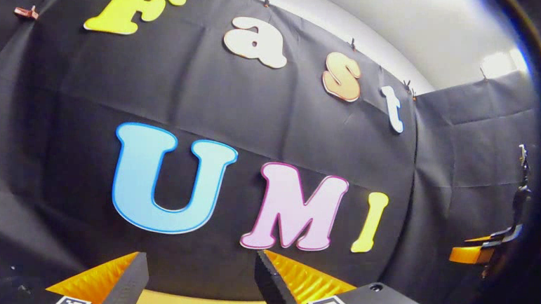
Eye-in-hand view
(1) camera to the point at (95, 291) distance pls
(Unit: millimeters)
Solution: The depth is 66 mm.
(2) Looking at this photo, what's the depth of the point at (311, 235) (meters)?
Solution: Looks like 0.747 m.
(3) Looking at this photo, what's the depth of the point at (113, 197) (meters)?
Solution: Approximately 0.498 m.
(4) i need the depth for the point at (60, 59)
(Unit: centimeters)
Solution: Looks like 41.3 cm.
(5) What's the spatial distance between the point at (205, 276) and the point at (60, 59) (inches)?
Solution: Estimated: 36.7 in.
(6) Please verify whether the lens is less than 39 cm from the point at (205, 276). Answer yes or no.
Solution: No.
